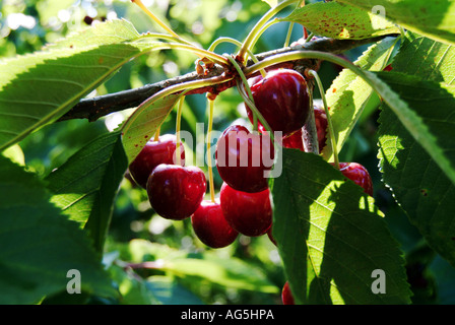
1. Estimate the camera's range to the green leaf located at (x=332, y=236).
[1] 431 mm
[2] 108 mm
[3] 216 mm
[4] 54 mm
[3]
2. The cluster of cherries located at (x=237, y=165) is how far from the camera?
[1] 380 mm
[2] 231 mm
[2]
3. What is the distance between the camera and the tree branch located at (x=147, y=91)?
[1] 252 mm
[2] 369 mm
[1]
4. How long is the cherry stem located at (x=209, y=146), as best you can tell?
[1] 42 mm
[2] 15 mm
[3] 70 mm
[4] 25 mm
[1]
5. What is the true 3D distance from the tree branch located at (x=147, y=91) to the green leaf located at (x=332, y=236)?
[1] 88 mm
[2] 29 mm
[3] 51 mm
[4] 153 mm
[1]
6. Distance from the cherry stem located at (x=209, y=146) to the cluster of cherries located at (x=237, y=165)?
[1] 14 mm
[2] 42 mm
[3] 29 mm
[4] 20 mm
[2]
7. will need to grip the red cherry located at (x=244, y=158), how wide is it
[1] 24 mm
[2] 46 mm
[1]
